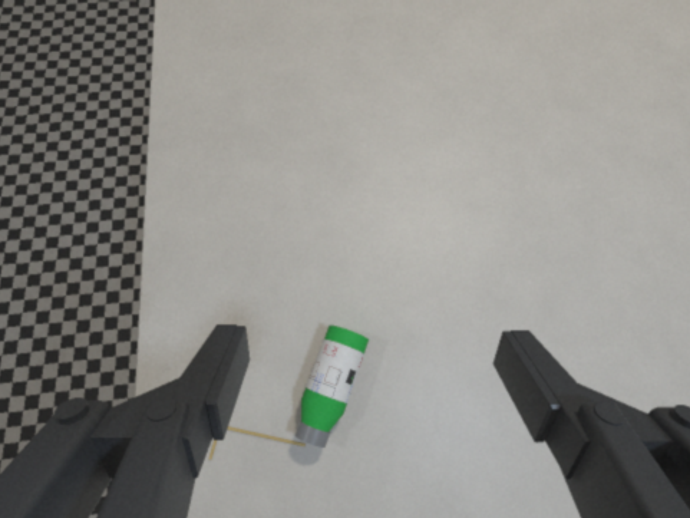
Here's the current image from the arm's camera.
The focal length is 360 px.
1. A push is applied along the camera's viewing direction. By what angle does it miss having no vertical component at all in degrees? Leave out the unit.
71
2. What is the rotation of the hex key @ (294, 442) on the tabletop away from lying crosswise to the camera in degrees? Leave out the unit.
12
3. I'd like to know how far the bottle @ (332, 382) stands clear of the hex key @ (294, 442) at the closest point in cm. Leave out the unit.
0.8
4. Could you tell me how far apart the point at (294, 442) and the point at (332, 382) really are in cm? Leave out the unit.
7.6
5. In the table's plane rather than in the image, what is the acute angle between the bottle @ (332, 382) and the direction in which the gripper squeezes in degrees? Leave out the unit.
71
